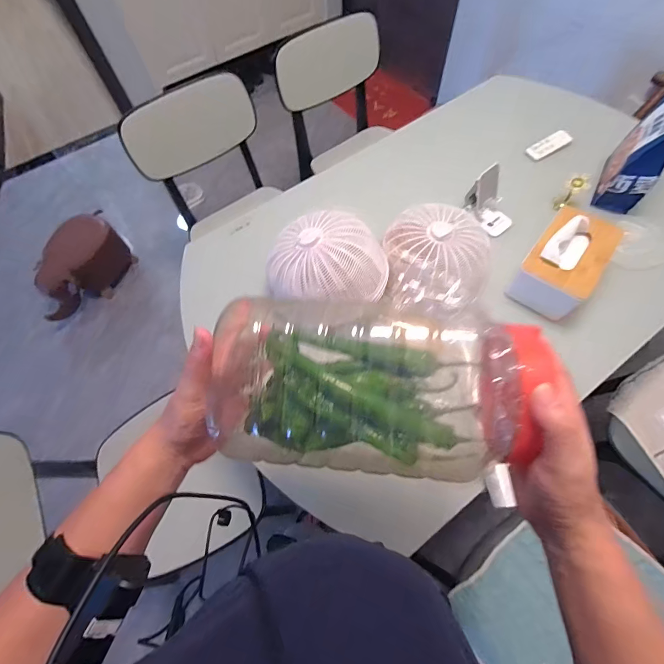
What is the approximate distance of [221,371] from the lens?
1.082 ft

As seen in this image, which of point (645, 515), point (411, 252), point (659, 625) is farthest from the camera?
point (645, 515)

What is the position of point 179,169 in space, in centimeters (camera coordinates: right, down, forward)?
(-52.3, -55.9, 121.4)

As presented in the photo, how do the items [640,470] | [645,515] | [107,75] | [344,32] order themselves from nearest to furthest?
[640,470], [344,32], [645,515], [107,75]

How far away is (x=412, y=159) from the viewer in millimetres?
983

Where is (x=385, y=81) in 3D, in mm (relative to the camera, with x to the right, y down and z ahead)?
(345, -1606, 2271)

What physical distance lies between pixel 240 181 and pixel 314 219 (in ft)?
5.708

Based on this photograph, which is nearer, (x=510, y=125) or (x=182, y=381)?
(x=182, y=381)

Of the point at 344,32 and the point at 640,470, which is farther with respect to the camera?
the point at 344,32

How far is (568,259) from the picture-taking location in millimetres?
696

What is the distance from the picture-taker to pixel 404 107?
2.213 metres

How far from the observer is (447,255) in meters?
0.686

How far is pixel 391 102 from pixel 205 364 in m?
2.495

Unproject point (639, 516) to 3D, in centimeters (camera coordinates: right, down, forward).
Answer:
(127.3, 76.4, 146.5)

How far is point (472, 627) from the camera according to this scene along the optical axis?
74.1cm

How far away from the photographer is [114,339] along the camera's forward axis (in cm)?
170.4

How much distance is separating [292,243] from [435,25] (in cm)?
220.2

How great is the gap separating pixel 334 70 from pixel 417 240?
99.2 centimetres

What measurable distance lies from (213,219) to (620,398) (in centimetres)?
141.7

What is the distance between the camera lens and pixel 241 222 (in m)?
0.875

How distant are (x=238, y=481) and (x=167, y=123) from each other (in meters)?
1.074

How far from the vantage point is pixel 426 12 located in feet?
6.699

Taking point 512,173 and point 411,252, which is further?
point 512,173
